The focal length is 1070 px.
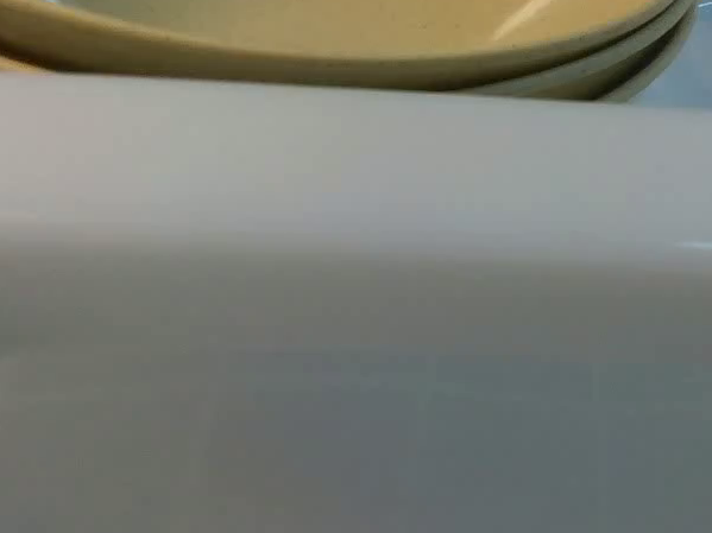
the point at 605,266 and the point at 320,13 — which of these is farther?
the point at 320,13

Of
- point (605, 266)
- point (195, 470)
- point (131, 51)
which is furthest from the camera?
point (131, 51)

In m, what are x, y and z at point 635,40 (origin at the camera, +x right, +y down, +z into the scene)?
(0.061, -0.050, 0.229)

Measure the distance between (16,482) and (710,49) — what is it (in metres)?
0.248

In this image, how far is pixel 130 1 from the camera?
331mm

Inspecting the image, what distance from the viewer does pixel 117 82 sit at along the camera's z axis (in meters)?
0.136

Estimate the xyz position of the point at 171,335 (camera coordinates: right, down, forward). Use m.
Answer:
(-0.022, 0.008, 0.134)

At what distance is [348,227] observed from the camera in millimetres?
119

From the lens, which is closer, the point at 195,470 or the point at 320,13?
the point at 195,470

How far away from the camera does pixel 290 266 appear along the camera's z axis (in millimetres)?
121

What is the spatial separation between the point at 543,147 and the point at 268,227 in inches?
1.30

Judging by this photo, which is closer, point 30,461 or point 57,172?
point 57,172

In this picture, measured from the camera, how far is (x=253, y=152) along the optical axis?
4.97 inches

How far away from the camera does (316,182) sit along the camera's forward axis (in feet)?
0.403

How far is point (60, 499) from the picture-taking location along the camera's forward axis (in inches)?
7.16

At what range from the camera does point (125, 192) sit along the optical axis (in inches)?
4.87

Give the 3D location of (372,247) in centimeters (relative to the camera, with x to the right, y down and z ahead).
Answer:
(0.2, -0.2, 11.8)

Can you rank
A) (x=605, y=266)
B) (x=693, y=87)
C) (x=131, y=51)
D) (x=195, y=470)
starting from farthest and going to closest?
(x=693, y=87), (x=131, y=51), (x=195, y=470), (x=605, y=266)

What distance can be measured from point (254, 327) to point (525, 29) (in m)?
0.212

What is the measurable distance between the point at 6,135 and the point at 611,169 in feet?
0.228

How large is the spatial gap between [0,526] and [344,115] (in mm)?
104

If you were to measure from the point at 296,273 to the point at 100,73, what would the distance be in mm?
112

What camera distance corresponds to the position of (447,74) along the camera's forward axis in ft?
0.693
